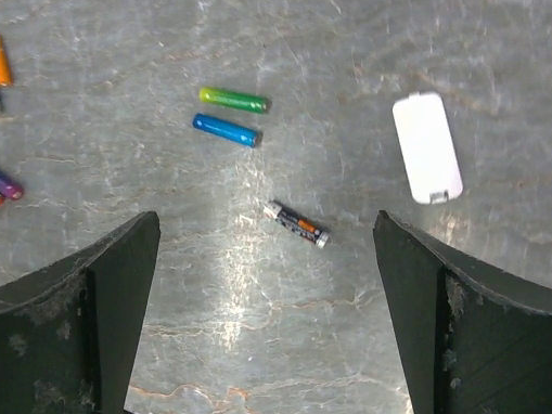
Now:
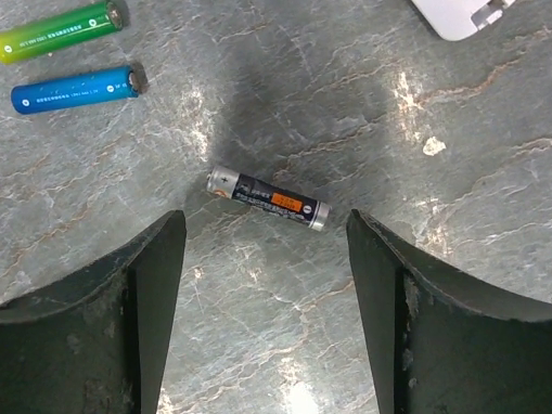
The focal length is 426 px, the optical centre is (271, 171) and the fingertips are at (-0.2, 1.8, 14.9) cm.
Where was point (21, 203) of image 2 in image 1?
[161, 168]
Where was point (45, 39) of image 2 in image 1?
[226, 100]
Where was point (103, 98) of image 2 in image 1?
[235, 139]
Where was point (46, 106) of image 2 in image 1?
[206, 129]
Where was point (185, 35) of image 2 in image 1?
[291, 132]
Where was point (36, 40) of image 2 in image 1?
[222, 98]
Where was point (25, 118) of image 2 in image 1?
[191, 128]
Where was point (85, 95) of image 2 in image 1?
[228, 134]
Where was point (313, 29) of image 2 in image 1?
[354, 161]
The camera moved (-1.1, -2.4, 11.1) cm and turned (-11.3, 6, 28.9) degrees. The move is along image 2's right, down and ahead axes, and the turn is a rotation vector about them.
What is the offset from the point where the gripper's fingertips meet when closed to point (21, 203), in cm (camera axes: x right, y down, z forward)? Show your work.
In image 1: (161, 168)
Lens distortion: small
Without the rotation = (161, 168) rotated by (11.3, -6, -28.9) degrees = (104, 153)
Parallax in x = 104 - 21 = 83 px
Pixels from centre = 104 - 271 = -167 px
Depth = (focal length * move right - pixels from centre * move ahead) / parallax = (426 * (-1.1) - (-167) * 11.1) / 83 = (-468.6 - (-1853.7)) / 83 = 1385.1 / 83 = 16.7 cm
Right of the camera ≈ -10.0 cm
Down from the camera ≈ 1.2 cm
From the fingertips = (right, down, depth) - fingertips = (-10.0, 1.2, 16.7) - (-0.2, 1.8, 14.9) = (-9.8, -0.6, 1.8) cm
Between the fingers? no
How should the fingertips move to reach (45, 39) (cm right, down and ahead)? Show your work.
In image 1: (226, 100)
Lens distortion: small
Without the rotation = (226, 100) rotated by (11.3, -6, -28.9) degrees = (126, 56)
Parallax in x = 126 - 45 = 81 px
Pixels from centre = 126 - 271 = -145 px
Depth = (focal length * move right - pixels from centre * move ahead) / parallax = (426 * (-1.1) - (-145) * 11.1) / 81 = (-468.6 - (-1609.5)) / 81 = 1140.9 / 81 = 14.1 cm
Right of the camera = (x - centre x) * depth / focal length = (45 - 271) * 14.1 / 426 = -7.5 cm
Down from the camera = (y - centre y) * depth / focal length = (39 - 171) * 14.1 / 426 = -4.4 cm
From the fingertips = (right, down, depth) - fingertips = (-7.5, -4.4, 14.1) - (-0.2, 1.8, 14.9) = (-7.3, -6.2, -0.8) cm
Between the fingers? no
